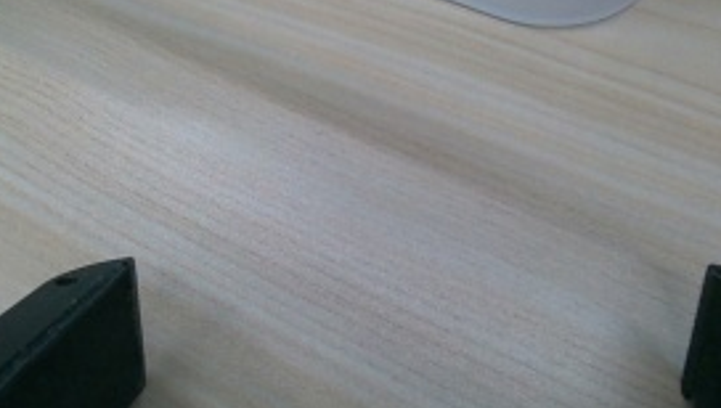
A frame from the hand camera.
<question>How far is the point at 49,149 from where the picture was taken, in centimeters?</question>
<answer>About 12.0 cm</answer>
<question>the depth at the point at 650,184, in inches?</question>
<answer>About 4.6 in</answer>
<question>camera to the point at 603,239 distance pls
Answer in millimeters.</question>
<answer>About 110 mm</answer>
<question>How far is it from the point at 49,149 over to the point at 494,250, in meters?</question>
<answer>About 0.093 m</answer>
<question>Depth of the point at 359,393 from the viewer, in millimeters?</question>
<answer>About 95 mm</answer>
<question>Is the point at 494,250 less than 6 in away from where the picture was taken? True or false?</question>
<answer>True</answer>
